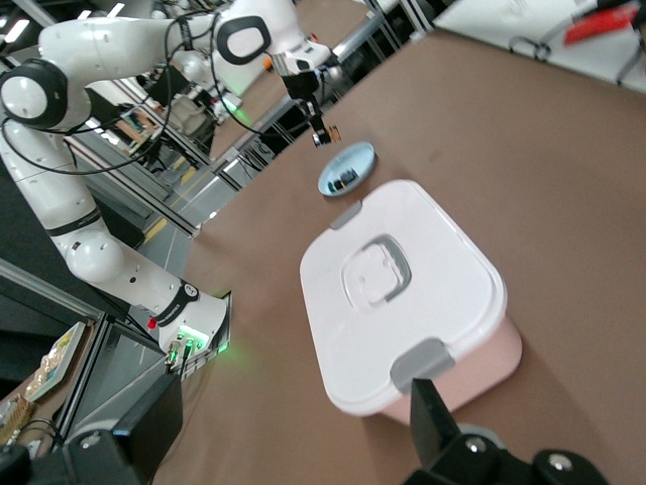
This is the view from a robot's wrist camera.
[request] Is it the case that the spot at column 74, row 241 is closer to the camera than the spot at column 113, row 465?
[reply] no
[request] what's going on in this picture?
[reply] a white robot arm is mounted at a brown work surface that holds a lidded container and a small round dish with some little dark items in it.
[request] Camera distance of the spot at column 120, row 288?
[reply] around 86.9 cm
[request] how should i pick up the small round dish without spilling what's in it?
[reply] keep it level and lift gently
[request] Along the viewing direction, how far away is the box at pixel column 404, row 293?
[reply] around 46.3 cm
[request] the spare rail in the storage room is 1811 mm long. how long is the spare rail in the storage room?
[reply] 1811 mm
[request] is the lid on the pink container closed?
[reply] yes, it's closed
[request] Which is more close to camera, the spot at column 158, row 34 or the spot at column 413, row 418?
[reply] the spot at column 413, row 418
